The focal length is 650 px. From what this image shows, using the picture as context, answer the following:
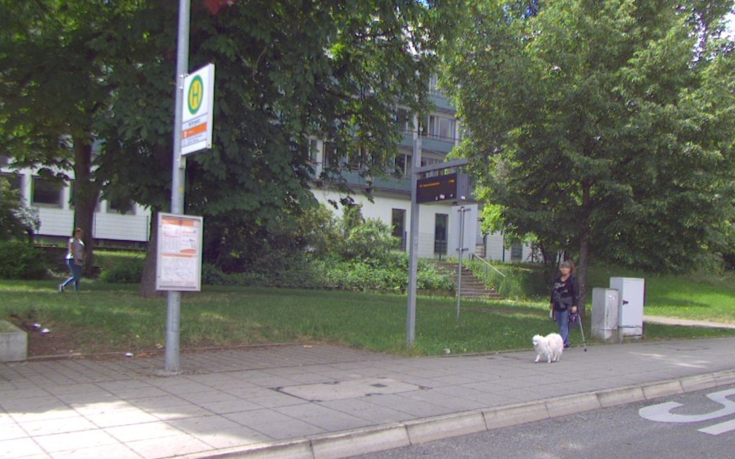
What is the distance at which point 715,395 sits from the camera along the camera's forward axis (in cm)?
834

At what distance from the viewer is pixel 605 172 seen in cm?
1538

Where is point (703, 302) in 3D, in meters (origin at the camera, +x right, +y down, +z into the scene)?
(12.70, 2.67, 24.71)

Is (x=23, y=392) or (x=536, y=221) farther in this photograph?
(x=536, y=221)

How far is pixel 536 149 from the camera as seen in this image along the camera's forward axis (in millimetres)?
16633

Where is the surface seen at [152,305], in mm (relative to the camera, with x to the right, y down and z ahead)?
(-4038, 1365, 12006)

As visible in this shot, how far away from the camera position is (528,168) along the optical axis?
19.0 m

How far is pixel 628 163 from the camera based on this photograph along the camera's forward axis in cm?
1672

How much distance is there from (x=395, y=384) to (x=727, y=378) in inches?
208

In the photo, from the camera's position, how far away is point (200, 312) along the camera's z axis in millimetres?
11766

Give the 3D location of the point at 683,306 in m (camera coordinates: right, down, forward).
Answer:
(11.54, 2.73, 23.89)

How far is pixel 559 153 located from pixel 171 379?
11238 millimetres

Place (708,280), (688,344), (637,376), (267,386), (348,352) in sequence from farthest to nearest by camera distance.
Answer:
(708,280) > (688,344) > (348,352) > (637,376) > (267,386)

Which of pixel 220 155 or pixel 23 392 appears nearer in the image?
pixel 23 392

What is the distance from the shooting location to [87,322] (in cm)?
999

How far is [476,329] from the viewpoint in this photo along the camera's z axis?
12.6 meters

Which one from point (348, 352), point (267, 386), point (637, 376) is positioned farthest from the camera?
point (348, 352)

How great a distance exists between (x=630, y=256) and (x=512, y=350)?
209 inches

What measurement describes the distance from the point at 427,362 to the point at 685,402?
3.23 metres

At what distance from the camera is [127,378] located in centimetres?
710

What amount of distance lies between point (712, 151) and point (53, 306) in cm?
1316

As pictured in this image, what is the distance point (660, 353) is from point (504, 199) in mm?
5921
